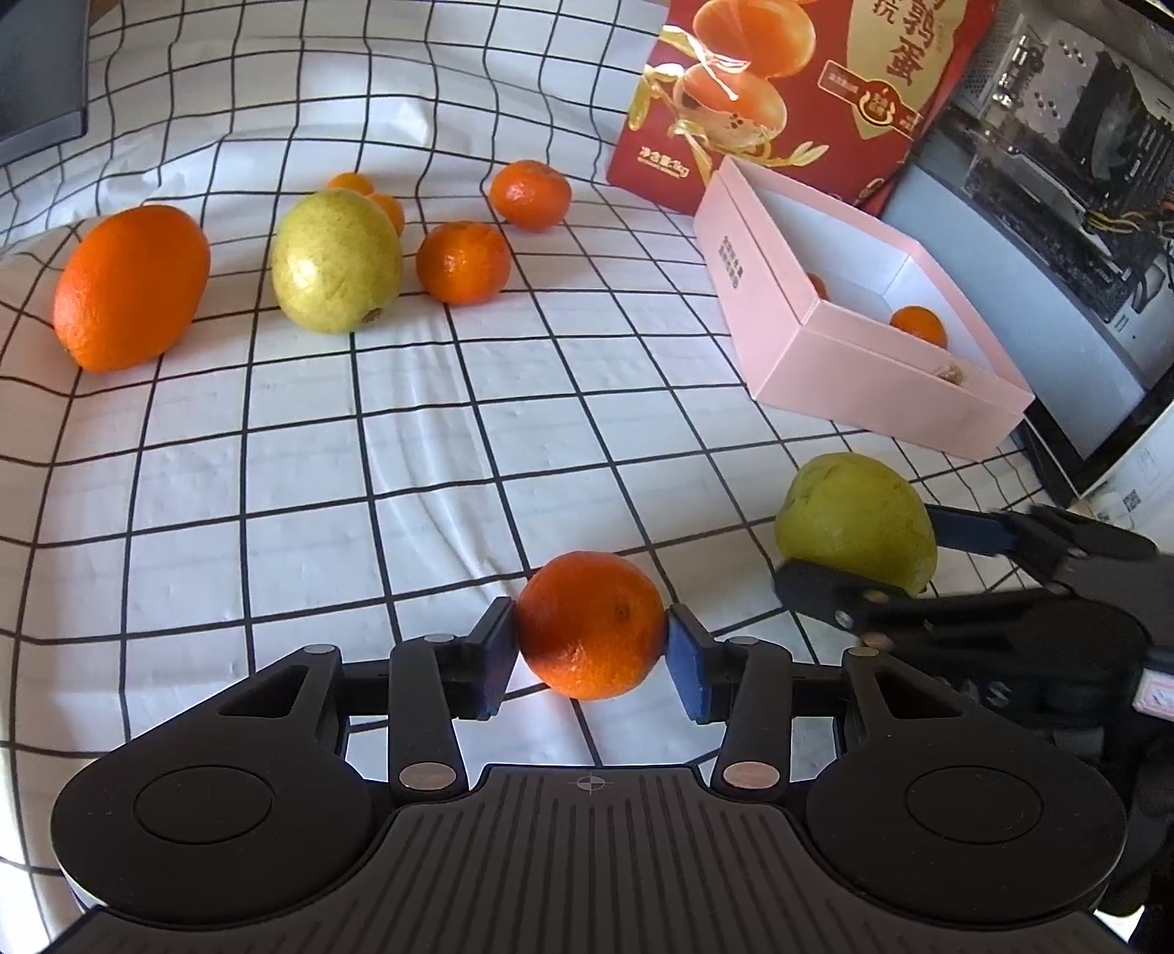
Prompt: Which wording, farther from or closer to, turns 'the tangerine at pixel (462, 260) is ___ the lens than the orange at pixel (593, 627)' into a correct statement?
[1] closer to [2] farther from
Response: 2

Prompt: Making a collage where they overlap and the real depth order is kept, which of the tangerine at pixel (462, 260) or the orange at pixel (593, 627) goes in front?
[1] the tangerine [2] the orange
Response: 2

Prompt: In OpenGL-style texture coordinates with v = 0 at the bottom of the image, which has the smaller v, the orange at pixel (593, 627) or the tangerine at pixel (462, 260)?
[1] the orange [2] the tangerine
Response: 1

